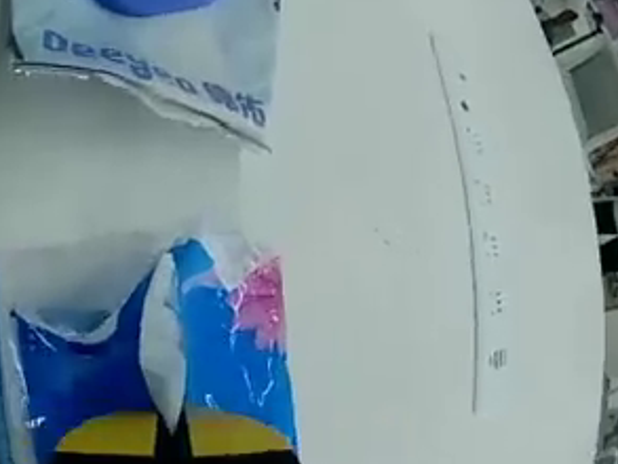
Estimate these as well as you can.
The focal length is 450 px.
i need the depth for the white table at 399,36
0.30 meters
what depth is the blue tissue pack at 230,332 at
0.13 meters
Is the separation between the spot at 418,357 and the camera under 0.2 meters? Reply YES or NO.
NO
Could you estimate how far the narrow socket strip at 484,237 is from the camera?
0.32 meters
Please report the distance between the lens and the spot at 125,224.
0.14 meters
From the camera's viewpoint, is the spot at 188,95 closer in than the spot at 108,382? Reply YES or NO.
NO
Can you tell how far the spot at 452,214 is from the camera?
0.29 meters
